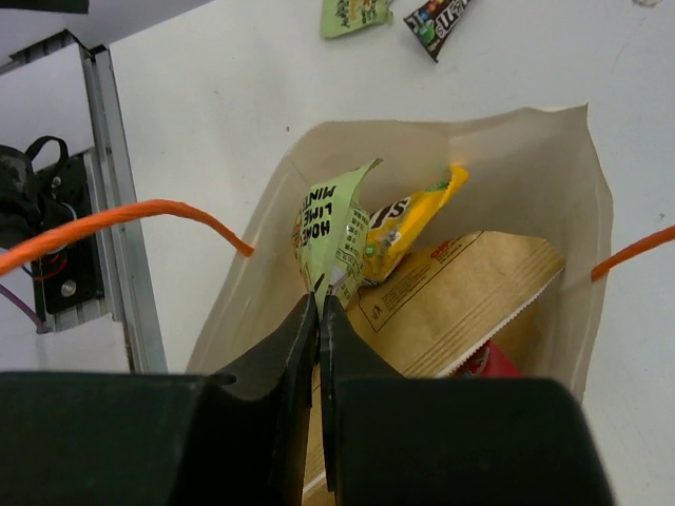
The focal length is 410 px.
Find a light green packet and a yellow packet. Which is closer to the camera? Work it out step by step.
Light green packet: pixel (331, 224), depth ≈ 14.0 cm
Yellow packet: pixel (399, 221), depth ≈ 18.8 cm
Depths: 14.0 < 18.8
Closer: light green packet
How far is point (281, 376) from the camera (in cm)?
7.8
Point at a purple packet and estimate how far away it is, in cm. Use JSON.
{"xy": [435, 20], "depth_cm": 47.5}
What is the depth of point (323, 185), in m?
0.153
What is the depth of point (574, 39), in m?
0.472
